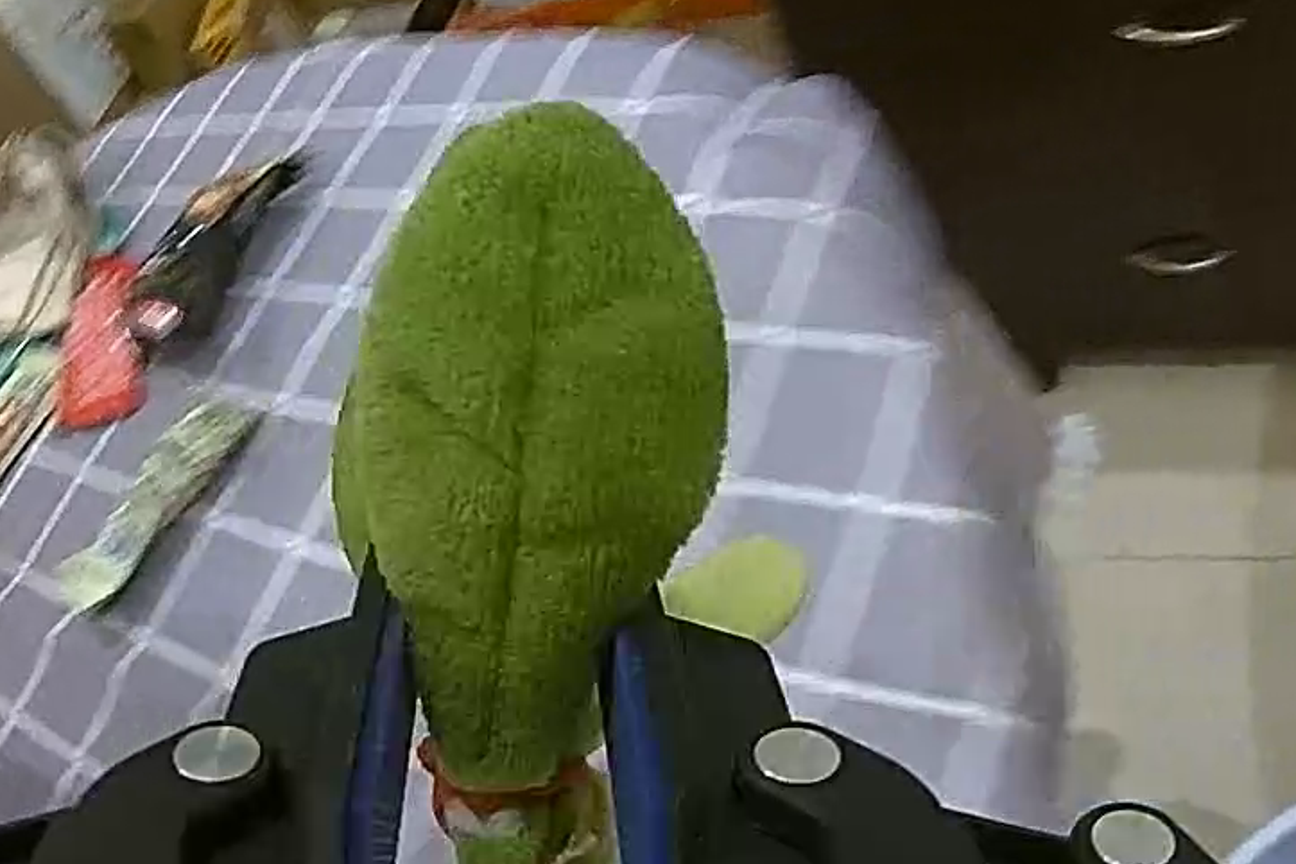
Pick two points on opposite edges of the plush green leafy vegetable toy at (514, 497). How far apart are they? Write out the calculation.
True span ≈ 6.6 cm
Opposite edges: (440, 774), (614, 129)
Span in pixels = sqrt((614 - 440)^2 + (774 - 129)^2) = 668 px
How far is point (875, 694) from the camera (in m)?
0.181
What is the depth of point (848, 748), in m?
0.079
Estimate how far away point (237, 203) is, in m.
0.356
